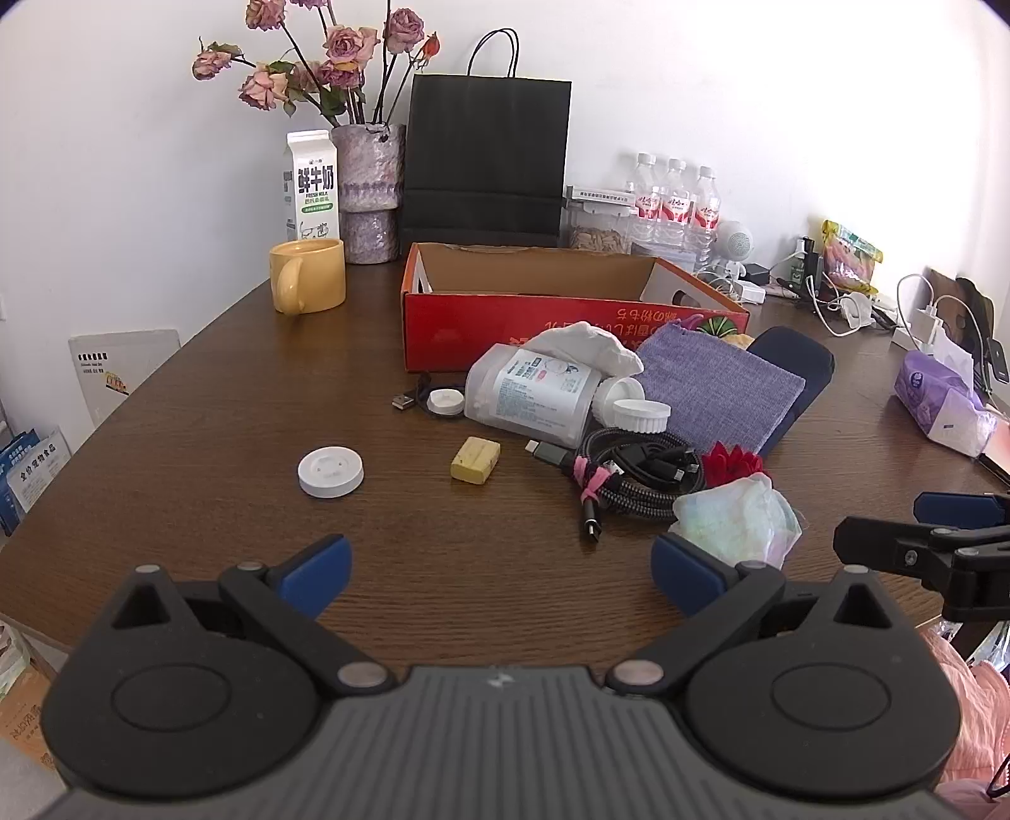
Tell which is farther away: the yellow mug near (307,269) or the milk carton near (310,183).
milk carton
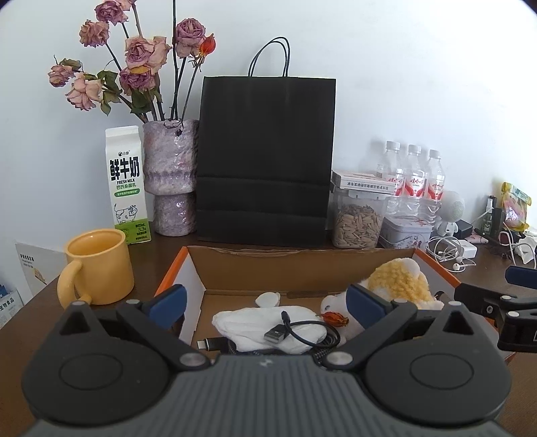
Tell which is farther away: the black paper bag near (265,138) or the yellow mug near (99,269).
black paper bag
